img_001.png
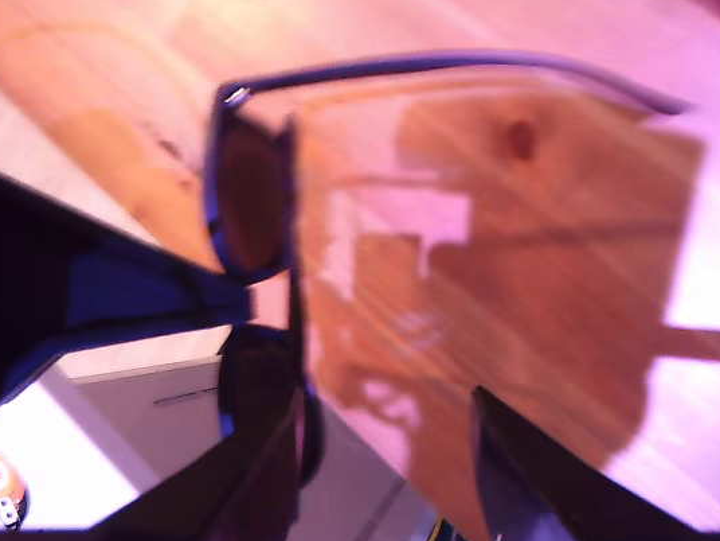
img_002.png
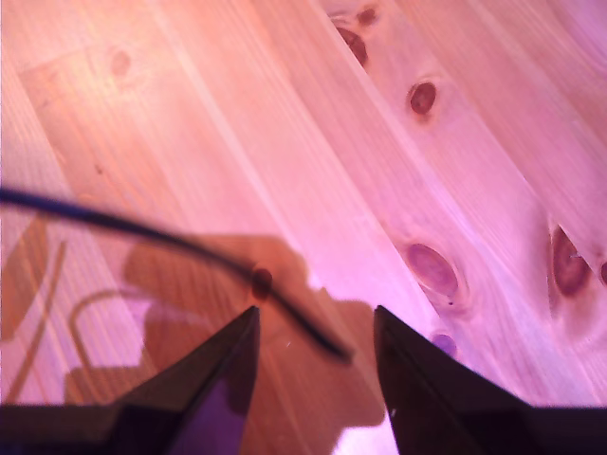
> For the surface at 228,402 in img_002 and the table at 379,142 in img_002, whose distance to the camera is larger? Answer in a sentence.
I think the table at 379,142 in img_002.
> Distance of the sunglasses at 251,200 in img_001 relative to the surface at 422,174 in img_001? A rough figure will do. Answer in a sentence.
I get 9 centimeters.
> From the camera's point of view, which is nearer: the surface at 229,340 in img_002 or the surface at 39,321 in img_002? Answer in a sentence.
The surface at 229,340 in img_002 is in front.
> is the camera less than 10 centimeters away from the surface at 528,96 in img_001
no
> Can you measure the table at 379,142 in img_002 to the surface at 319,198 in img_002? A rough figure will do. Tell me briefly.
Best guess: 5 centimeters.
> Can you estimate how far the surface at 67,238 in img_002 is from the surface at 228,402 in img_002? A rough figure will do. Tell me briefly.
Around 17 centimeters, point to point.
